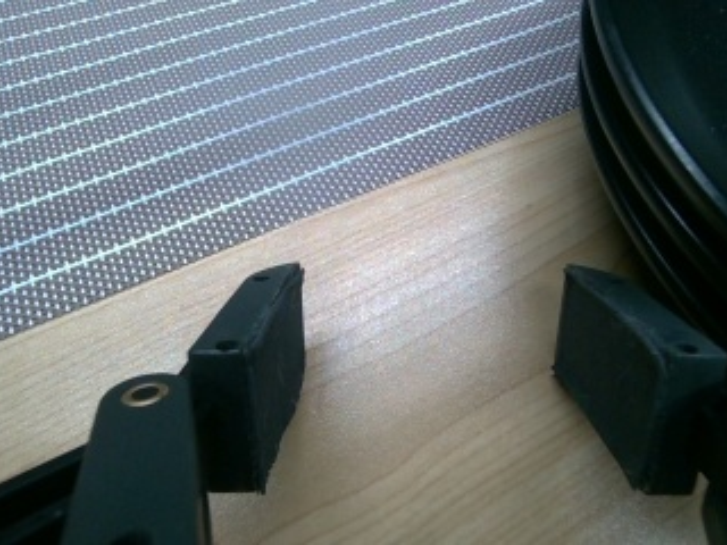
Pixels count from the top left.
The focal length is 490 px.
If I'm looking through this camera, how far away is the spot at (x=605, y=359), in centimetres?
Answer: The depth is 7.7 centimetres.
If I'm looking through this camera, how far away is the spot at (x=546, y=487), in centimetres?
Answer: The depth is 9.3 centimetres.
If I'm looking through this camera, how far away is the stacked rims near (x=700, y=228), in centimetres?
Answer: The depth is 7.6 centimetres.
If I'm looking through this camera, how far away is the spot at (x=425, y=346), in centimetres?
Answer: The depth is 10.8 centimetres.
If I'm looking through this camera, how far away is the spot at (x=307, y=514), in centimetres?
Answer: The depth is 9.1 centimetres.
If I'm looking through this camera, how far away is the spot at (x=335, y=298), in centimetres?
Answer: The depth is 11.5 centimetres.
